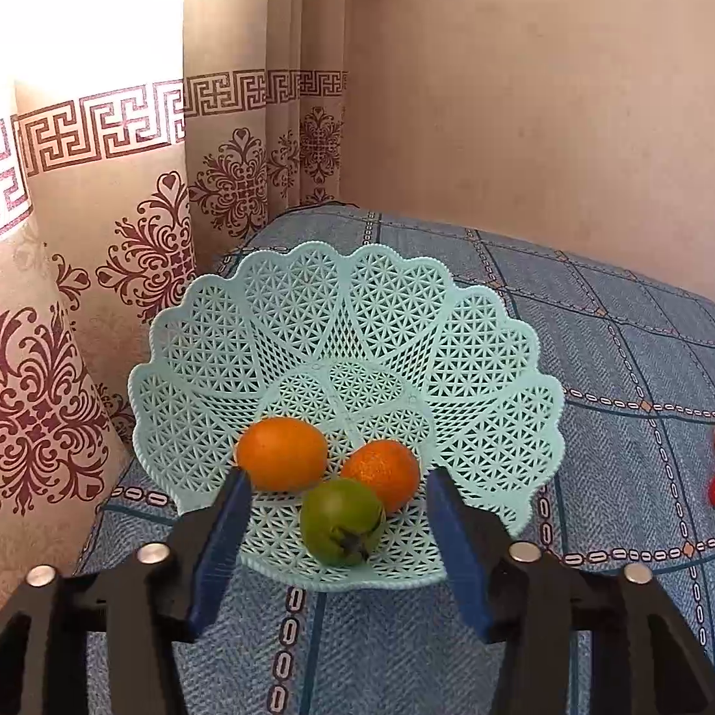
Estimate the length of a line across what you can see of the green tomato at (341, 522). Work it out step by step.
True size ~ 3.2 cm
Edge pixels: (299, 516), (381, 529)
Size in pixels = sqrt((381 - 299)**2 + (529 - 516)**2) = 83 px
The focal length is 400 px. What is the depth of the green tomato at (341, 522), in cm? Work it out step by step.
Distance from the camera = focal length * true size / size in pixels = 400 * 3.2 / 83 = 15.4 cm
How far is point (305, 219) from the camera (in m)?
0.434
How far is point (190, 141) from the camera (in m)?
0.372
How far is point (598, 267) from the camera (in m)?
0.443
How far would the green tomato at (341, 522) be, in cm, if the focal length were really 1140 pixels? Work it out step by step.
Distance from the camera = focal length * true size / size in pixels = 1140 * 3.2 / 83 = 44.0 cm
